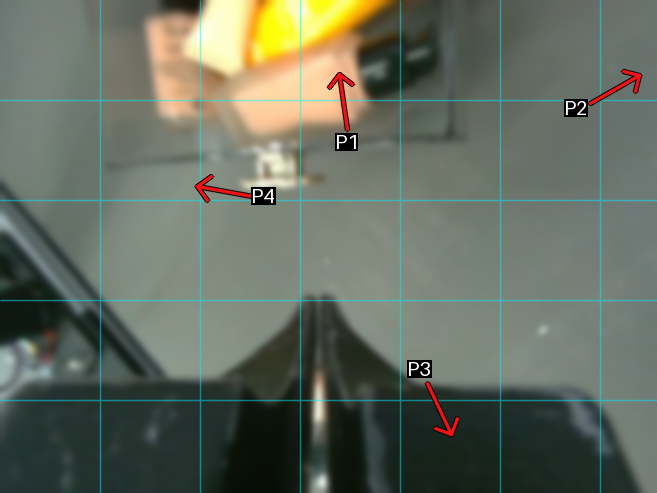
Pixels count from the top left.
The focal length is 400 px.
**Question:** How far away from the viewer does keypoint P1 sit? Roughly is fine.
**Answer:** 6 in

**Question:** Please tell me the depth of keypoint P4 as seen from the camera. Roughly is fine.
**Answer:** 14 in

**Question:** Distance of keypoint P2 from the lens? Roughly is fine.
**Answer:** 8 in

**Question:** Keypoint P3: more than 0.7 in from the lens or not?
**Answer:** Yes

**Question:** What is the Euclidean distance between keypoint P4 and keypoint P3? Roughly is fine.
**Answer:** 14 in

